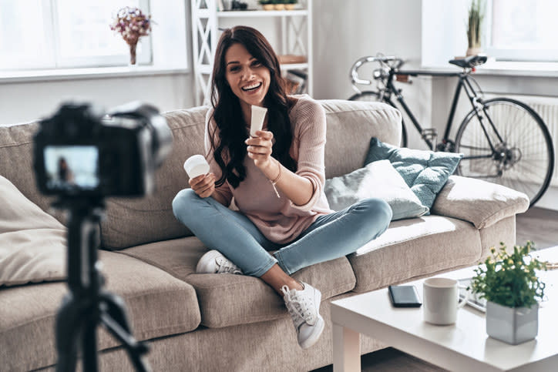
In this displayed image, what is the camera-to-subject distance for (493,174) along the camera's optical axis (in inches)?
175

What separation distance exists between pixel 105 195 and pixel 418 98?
14.1 feet

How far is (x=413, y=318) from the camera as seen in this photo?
158 centimetres

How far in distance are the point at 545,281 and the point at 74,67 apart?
3690 mm

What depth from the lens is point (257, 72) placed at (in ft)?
7.07

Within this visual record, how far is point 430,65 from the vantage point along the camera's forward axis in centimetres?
466

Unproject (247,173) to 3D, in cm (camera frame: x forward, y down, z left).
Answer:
(221, -4, 10)

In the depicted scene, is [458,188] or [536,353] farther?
[458,188]

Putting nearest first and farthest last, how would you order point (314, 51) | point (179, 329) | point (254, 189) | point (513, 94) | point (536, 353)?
1. point (536, 353)
2. point (179, 329)
3. point (254, 189)
4. point (513, 94)
5. point (314, 51)

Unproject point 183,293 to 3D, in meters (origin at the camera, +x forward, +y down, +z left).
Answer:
(1.81, 0.27, 0.24)

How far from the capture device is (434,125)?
4.72 meters

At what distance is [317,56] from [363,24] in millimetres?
605

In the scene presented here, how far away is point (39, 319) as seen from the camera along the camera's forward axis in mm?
1617

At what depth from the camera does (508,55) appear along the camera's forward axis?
4.53m

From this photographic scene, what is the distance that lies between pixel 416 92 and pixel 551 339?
3.45m

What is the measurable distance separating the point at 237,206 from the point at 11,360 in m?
0.88

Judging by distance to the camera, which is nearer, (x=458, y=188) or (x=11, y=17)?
(x=458, y=188)

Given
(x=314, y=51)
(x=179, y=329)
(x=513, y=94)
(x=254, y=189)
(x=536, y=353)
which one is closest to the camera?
(x=536, y=353)

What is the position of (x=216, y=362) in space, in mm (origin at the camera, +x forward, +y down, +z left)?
(1893, 470, 165)

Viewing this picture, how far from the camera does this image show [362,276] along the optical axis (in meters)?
2.10

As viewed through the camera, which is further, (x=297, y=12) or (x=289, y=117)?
(x=297, y=12)

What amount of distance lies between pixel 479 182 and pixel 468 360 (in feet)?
4.22

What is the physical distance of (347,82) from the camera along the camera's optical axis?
17.4ft
